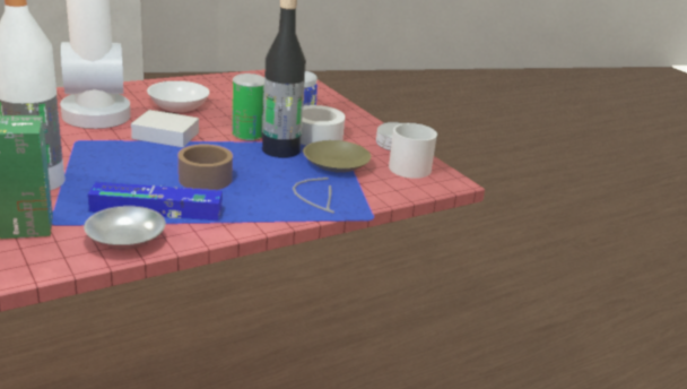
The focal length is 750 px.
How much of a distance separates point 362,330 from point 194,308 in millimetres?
529

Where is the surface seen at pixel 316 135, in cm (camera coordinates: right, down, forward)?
(-5.3, -11.9, 152.0)

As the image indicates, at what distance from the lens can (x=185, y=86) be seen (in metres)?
1.70

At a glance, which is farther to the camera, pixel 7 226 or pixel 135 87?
pixel 135 87

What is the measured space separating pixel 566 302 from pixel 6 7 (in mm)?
2016

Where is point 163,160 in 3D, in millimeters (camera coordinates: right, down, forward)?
(-333, -64, 1414)

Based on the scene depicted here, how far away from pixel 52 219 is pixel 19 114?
172 millimetres

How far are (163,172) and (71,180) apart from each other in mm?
152

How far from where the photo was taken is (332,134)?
153.0 cm

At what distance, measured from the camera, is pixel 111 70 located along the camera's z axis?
148.7 centimetres

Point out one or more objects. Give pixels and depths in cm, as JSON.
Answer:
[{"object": "can", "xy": [248, 106], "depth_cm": 149.3}, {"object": "bowl", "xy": [337, 155], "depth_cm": 149.1}]

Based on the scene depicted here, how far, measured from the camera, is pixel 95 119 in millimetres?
1504

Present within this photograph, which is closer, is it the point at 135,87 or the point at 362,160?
the point at 362,160

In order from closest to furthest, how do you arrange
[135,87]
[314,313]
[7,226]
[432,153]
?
[7,226], [432,153], [135,87], [314,313]

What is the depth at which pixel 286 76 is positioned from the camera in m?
1.39

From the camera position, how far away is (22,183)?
1098 millimetres

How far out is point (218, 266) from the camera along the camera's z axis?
8.534 ft

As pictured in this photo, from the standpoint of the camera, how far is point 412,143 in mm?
1410
